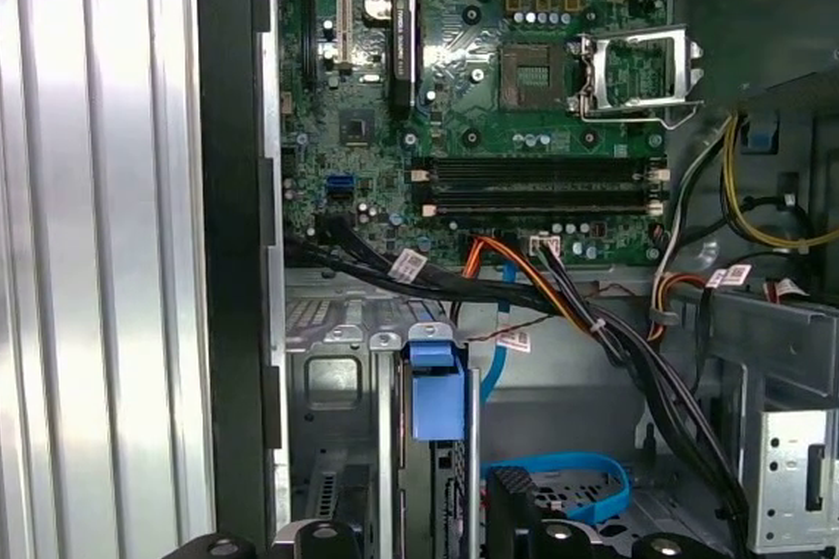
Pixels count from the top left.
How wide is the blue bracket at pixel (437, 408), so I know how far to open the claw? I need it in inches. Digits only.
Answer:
0.8
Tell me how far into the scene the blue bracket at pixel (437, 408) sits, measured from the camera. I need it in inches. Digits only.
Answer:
9.2
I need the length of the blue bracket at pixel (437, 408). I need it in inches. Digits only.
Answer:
1.6
